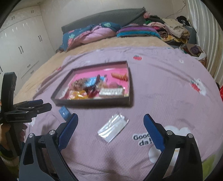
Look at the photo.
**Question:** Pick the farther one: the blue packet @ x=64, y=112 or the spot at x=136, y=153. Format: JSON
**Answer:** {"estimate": "blue packet @ x=64, y=112"}

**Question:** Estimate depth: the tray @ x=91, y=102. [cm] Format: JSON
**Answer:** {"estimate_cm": 25.3}

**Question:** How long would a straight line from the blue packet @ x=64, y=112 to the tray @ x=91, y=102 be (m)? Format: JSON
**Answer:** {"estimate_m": 0.101}

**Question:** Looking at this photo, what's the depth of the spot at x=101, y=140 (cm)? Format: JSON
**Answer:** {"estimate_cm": 18.7}

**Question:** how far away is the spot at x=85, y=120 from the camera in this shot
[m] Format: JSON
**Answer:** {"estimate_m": 0.236}

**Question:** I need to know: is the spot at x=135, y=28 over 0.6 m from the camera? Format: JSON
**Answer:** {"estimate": true}

